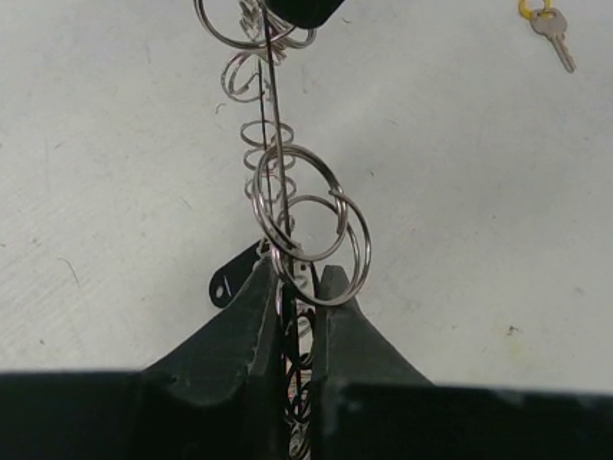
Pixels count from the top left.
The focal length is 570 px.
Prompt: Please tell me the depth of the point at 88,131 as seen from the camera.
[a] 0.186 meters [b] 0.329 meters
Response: b

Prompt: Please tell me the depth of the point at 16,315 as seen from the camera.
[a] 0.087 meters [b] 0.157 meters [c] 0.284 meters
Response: c

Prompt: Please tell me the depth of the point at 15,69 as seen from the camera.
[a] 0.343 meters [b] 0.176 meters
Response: a

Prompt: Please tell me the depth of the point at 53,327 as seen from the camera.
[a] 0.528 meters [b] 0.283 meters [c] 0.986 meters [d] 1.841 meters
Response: b

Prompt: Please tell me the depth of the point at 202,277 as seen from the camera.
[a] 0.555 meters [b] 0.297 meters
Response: b

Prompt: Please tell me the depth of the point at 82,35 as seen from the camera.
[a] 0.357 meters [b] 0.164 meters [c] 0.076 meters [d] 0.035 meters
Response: a

